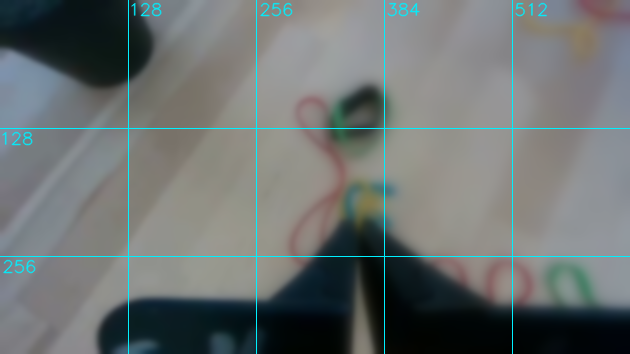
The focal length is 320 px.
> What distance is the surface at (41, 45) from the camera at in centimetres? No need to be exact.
21
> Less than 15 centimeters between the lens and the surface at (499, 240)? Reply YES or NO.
NO
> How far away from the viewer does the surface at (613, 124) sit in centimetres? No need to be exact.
27
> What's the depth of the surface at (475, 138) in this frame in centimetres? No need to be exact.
27
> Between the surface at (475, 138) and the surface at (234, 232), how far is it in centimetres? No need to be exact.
22
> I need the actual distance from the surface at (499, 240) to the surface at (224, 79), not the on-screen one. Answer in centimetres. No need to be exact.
27
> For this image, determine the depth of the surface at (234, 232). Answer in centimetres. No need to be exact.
25
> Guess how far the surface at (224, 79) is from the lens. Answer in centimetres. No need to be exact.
29
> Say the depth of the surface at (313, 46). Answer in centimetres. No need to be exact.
29
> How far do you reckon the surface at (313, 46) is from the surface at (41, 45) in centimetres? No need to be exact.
20
